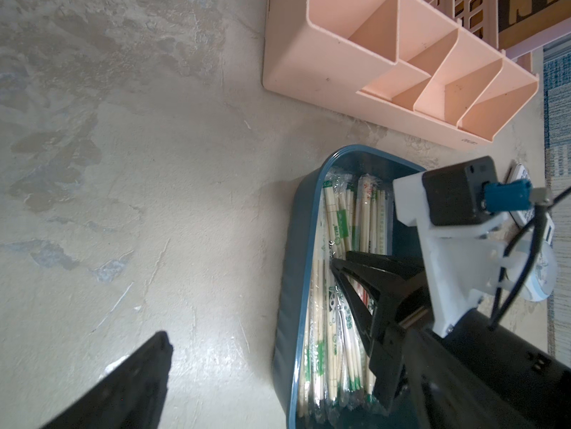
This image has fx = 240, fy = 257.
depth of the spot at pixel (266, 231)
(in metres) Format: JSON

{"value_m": 0.236}

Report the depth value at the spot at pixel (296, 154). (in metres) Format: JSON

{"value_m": 0.250}

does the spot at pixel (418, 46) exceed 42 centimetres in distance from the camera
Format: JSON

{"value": false}

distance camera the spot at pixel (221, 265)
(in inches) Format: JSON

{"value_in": 8.6}

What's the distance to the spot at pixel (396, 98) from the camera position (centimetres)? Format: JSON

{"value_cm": 27.3}

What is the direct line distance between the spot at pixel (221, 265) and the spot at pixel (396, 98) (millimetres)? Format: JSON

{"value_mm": 259}

